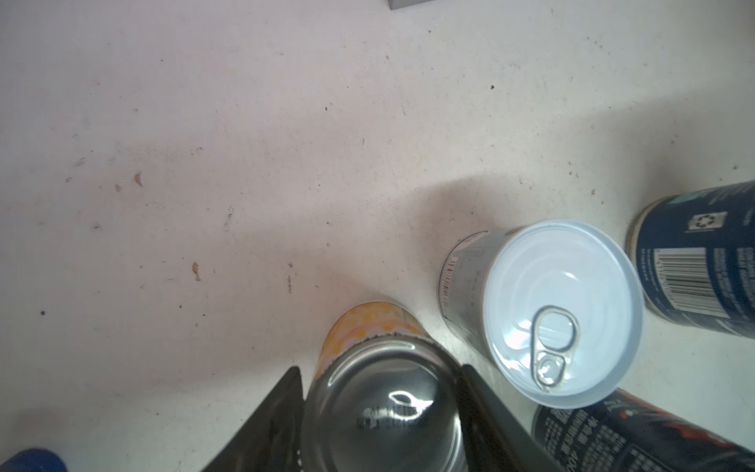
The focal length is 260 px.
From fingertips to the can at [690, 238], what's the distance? I'd put it at 0.194 meters.
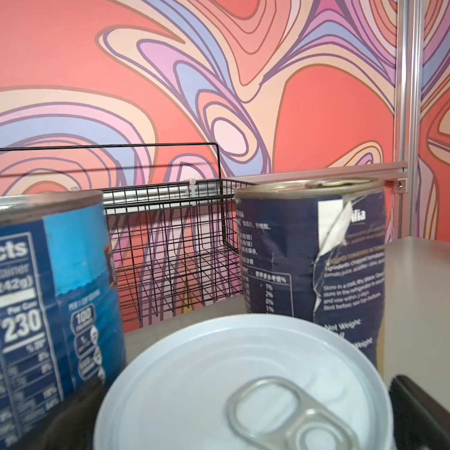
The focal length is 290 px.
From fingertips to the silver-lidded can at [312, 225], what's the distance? I'd put it at 0.063 meters.
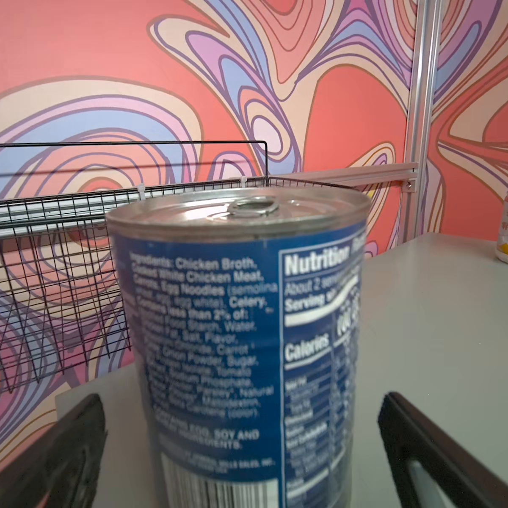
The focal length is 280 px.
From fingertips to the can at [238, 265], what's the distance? I'd put it at 0.057 meters.
